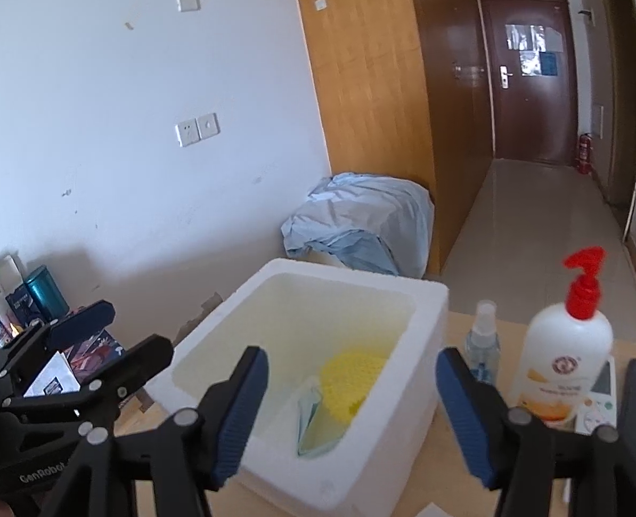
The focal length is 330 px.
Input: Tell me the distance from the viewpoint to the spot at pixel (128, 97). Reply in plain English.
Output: Somewhere near 82.3 cm.
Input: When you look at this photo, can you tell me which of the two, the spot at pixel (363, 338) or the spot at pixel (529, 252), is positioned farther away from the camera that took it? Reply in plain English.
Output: The spot at pixel (529, 252), I'd say.
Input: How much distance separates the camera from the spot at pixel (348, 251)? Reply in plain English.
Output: 130.3 cm or so.
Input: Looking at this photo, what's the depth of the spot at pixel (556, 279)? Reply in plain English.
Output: Depth: 142.3 cm.
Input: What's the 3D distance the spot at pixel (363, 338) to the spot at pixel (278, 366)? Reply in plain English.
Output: Just about 9.5 cm.
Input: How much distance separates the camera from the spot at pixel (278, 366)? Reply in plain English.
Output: Close to 31.6 cm.
